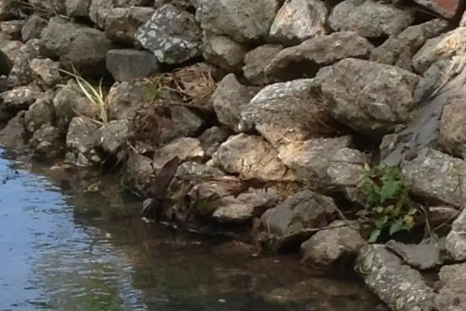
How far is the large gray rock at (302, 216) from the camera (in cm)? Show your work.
Edges: (259, 243), (329, 197)
Real size: about 41.5 cm
Size in the image = sqrt((329 - 259)^2 + (243 - 197)^2) = 84 px
Focal length: about 1510 px
Depth = focal length * real size / size in the image = 1510 * 41.5 / 84 = 746.0 cm
